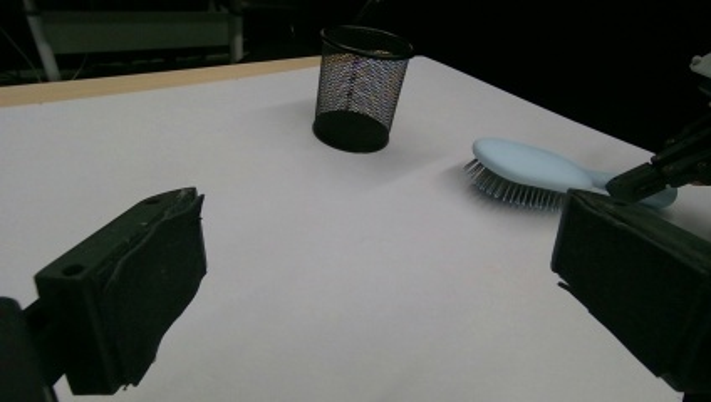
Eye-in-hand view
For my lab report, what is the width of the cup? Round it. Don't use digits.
Eight centimetres
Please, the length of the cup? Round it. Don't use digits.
Thirteen centimetres
